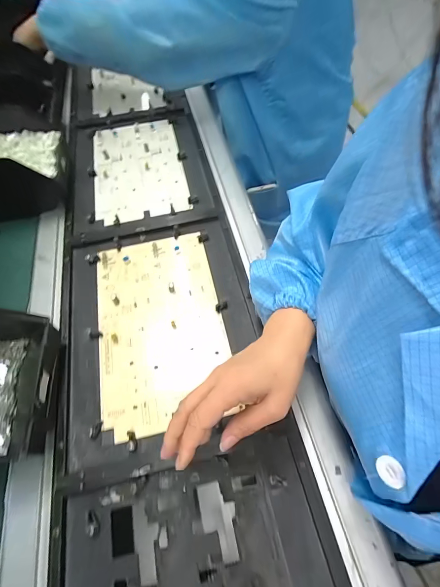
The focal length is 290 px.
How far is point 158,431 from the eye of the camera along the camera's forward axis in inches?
13.70

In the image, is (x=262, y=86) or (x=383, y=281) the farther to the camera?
(x=262, y=86)

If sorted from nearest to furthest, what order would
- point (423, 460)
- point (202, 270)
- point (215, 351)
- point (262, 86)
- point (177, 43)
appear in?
point (423, 460) → point (215, 351) → point (202, 270) → point (177, 43) → point (262, 86)

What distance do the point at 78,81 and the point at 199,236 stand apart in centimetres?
52.5

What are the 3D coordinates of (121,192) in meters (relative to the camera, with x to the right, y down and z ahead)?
(-0.185, -0.190, 0.550)

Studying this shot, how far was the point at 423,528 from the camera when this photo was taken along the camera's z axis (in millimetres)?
191

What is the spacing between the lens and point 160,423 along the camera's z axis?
35.2 centimetres

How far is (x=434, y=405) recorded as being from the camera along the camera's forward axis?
17.5 cm

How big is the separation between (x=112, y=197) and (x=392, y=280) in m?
0.496

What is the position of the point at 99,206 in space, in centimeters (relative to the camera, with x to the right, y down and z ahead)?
(-21.8, -15.7, 53.2)

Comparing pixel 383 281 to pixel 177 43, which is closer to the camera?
pixel 383 281

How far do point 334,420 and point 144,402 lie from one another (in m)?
0.228

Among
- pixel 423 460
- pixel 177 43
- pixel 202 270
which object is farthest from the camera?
pixel 177 43

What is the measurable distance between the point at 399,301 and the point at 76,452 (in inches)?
14.19

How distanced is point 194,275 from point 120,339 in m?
0.143

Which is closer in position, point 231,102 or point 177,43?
point 177,43

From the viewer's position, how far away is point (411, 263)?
18.6 centimetres

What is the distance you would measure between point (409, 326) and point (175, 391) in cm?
27.4

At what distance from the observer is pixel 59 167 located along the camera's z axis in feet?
1.611

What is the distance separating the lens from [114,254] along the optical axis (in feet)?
1.563

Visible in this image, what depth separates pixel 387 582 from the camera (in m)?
0.270

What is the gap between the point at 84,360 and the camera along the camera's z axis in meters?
0.392

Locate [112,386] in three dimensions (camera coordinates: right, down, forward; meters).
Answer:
(-0.137, 0.118, 0.374)
